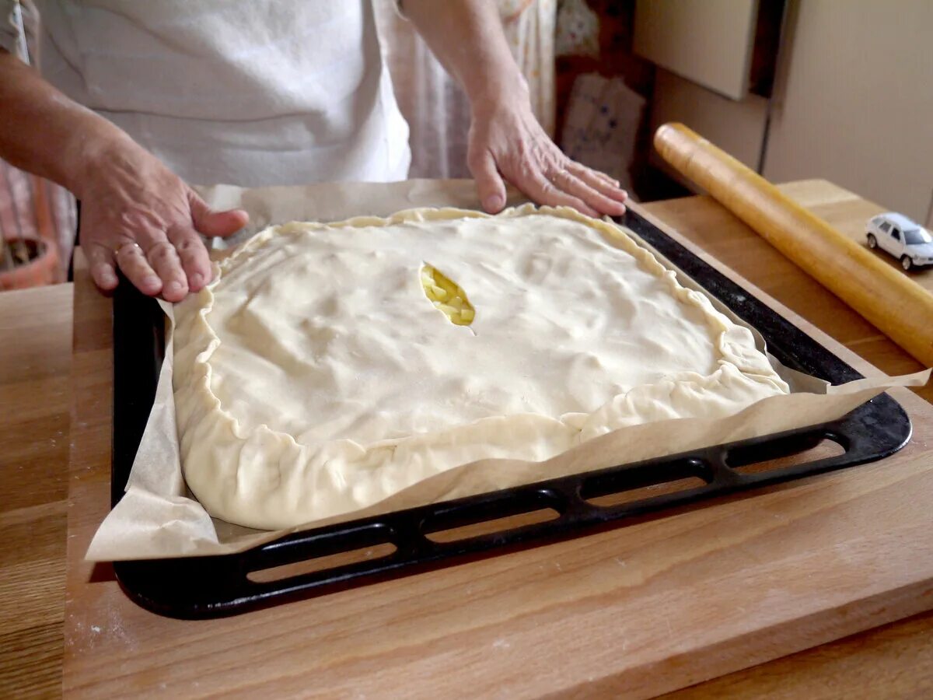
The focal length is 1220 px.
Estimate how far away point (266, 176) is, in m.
1.10
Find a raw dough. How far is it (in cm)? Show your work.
Location: (425, 383)
Edge pixels: (178, 392), (747, 331)
Size in pixels = sqrt((747 - 178)**2 + (392 - 331)**2) = 572 px
Real size ~ 36.1 cm
Distance from the camera = focal length * real size / size in pixels = 1220 * 36.1 / 572 = 77.0 cm
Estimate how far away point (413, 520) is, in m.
0.66
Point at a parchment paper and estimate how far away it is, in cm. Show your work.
Location: (197, 533)
Edge pixels: (145, 428), (923, 376)
Size in pixels = sqrt((923 - 145)**2 + (428 - 376)**2) = 780 px
Real size ~ 44.2 cm
Distance from the camera = focal length * real size / size in pixels = 1220 * 44.2 / 780 = 69.1 cm
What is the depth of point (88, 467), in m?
0.73
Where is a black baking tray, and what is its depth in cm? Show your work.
Location: (559, 496)
Edge pixels: (117, 564), (900, 412)
Size in pixels = sqrt((900 - 117)**2 + (564 - 412)**2) = 798 px
Real size ~ 44.1 cm
Distance from the camera = focal length * real size / size in pixels = 1220 * 44.1 / 798 = 67.4 cm
